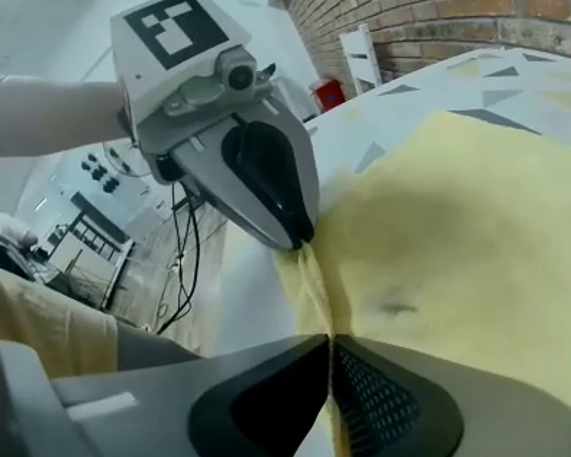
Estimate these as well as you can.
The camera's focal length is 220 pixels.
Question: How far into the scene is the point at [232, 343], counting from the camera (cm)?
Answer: That's 15.6 cm.

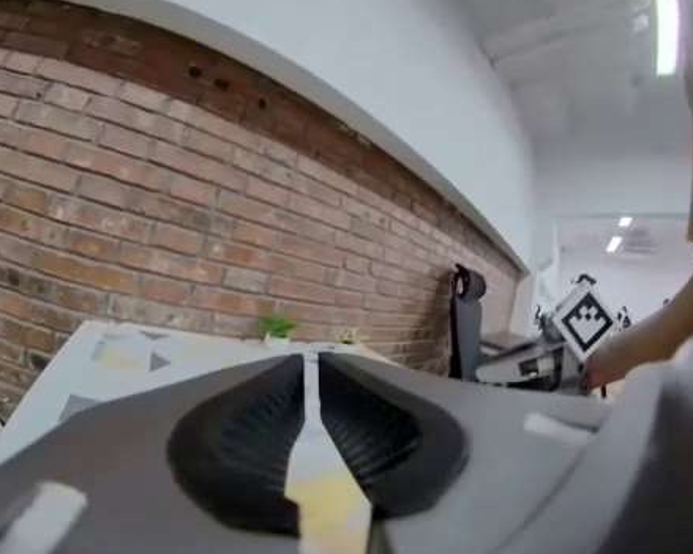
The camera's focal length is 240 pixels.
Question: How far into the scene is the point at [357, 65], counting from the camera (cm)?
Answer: That's 51.0 cm.

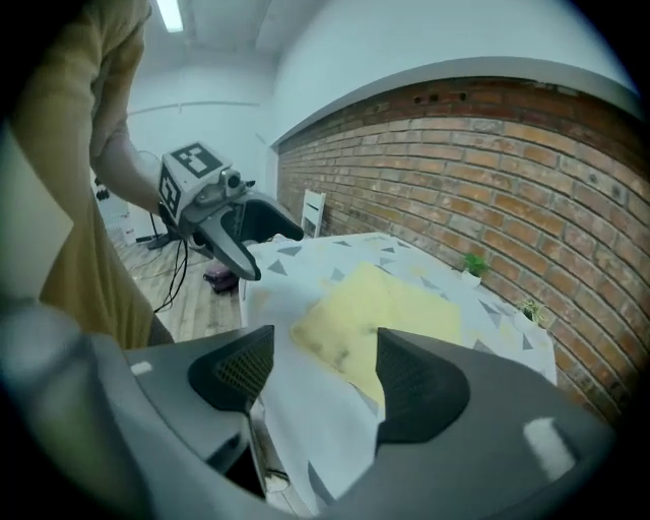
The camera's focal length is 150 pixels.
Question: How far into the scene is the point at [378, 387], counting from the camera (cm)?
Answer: That's 14.5 cm.

